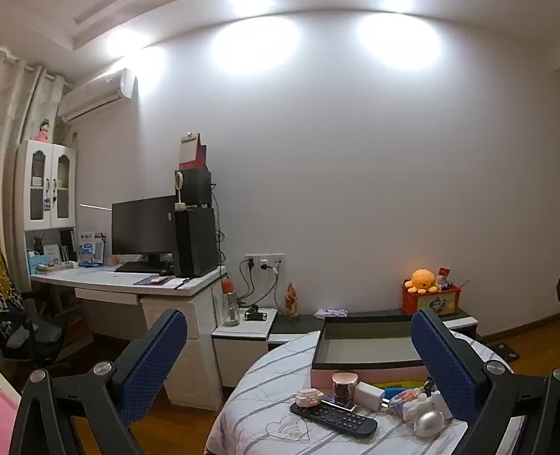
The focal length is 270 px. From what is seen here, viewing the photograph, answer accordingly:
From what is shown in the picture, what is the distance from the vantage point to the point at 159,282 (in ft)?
4.084

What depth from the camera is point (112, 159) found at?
69.35 inches

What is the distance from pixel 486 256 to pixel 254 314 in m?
1.561

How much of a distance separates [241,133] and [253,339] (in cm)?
120.1

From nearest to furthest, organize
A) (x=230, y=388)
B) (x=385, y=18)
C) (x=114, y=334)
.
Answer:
(x=230, y=388)
(x=385, y=18)
(x=114, y=334)

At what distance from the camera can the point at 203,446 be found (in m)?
0.912

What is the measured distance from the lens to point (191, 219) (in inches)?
52.60

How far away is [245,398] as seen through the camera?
1.350 feet

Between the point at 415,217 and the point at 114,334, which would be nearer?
the point at 415,217

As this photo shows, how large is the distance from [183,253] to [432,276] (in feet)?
4.420

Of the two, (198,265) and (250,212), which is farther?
(250,212)

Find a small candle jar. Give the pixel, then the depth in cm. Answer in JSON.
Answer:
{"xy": [344, 383], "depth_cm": 38.0}

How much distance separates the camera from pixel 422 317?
9.2cm

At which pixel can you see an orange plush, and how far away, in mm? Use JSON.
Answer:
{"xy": [424, 281], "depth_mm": 1309}

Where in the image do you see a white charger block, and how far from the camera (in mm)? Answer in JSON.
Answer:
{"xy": [369, 395], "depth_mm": 356}

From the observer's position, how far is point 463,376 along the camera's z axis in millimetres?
59

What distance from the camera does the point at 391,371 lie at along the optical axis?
399mm

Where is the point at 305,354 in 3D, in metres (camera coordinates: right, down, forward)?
(0.055, 0.291, 0.568)

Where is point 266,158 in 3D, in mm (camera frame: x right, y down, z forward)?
(-82, -413, 1595)

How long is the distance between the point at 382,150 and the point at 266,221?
0.818 meters

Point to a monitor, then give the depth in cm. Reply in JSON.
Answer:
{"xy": [143, 226], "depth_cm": 155.7}

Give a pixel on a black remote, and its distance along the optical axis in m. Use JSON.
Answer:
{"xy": [334, 417], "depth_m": 0.334}

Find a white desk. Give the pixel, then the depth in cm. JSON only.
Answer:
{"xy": [128, 286], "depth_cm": 119.0}
